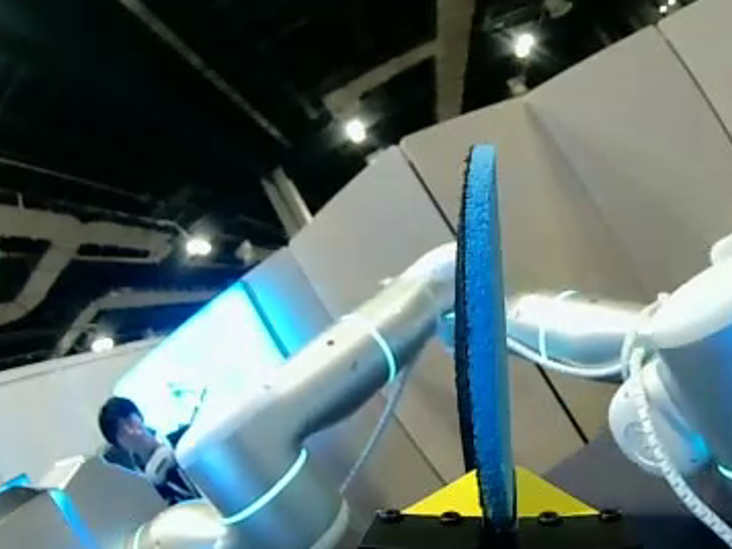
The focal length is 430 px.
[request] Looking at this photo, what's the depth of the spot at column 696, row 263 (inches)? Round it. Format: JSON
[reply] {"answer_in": 64}
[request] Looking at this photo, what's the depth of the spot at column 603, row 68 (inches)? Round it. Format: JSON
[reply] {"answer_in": 67}
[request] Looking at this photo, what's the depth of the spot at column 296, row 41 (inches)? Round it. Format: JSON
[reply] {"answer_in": 160}
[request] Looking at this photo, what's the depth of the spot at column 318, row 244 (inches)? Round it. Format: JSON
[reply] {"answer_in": 83}
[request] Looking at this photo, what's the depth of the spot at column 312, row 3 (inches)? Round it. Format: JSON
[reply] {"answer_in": 144}
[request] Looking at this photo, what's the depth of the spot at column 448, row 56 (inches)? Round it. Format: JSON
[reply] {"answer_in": 189}
